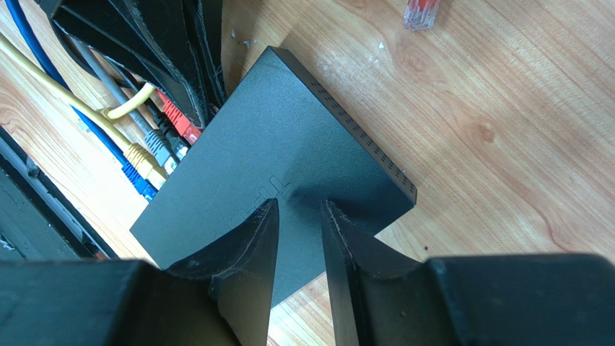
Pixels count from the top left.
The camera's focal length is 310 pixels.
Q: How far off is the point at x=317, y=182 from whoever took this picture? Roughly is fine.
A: 15 cm.
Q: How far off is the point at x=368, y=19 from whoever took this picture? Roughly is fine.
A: 15 cm.
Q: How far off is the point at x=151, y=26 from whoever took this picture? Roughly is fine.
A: 11 cm.
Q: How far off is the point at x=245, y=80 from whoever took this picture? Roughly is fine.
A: 15 cm.
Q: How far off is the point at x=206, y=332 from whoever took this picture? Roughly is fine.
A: 6 cm.
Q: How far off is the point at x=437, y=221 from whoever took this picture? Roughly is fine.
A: 16 cm.
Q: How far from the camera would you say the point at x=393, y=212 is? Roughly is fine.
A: 14 cm.
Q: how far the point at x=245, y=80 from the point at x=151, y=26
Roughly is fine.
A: 5 cm.
